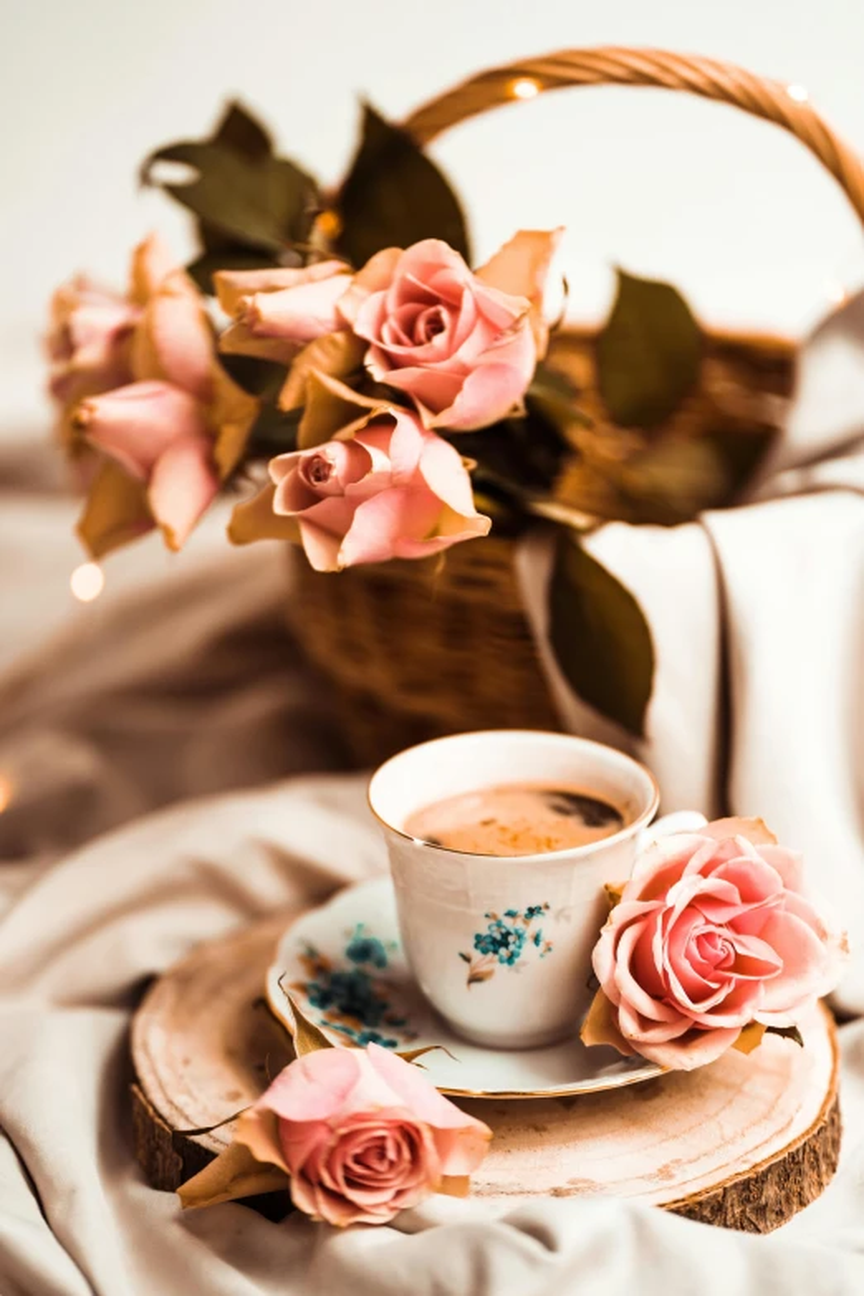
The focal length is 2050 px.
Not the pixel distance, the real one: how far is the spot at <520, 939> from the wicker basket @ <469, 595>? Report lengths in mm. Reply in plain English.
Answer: The distance from the spot at <520, 939> to the wicker basket @ <469, 595> is 166 mm.
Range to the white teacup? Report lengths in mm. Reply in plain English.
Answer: Measured from the camera, the white teacup is 575 mm away.
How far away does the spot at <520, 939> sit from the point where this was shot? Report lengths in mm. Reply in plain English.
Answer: The range from the camera to the spot at <520, 939> is 582 mm.
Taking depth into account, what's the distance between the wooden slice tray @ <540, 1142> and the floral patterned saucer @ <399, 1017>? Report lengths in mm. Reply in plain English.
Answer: A straight line from the wooden slice tray @ <540, 1142> to the floral patterned saucer @ <399, 1017> would be 70 mm long.
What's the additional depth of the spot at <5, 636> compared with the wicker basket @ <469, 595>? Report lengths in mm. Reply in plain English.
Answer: From the viewpoint, the spot at <5, 636> is farther than the wicker basket @ <469, 595> by approximately 184 mm.
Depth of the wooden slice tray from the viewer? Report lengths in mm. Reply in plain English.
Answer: The camera depth at the wooden slice tray is 574 mm.
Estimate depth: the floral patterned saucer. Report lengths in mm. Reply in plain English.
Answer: The floral patterned saucer sits 625 mm from the camera.
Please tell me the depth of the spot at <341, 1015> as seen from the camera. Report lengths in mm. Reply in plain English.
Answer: As far as I can tell, the spot at <341, 1015> is 619 mm from the camera.
